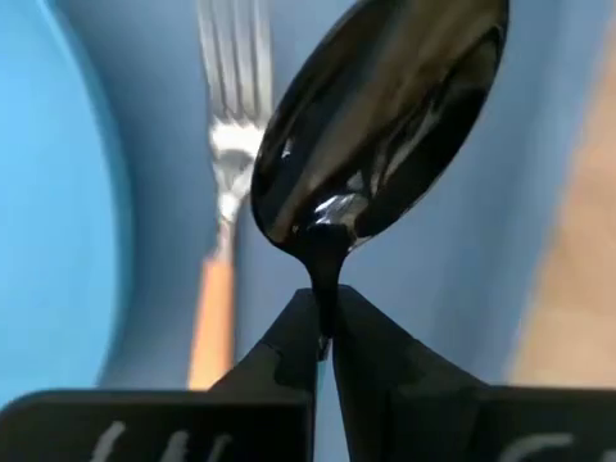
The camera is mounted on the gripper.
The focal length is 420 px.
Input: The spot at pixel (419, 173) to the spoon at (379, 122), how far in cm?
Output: Close to 1.6 centimeters.
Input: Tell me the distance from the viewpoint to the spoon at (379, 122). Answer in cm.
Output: Estimated at 9.1 centimeters.
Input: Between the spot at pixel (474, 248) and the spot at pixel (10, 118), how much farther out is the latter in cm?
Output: Depth difference is 3.8 centimeters.
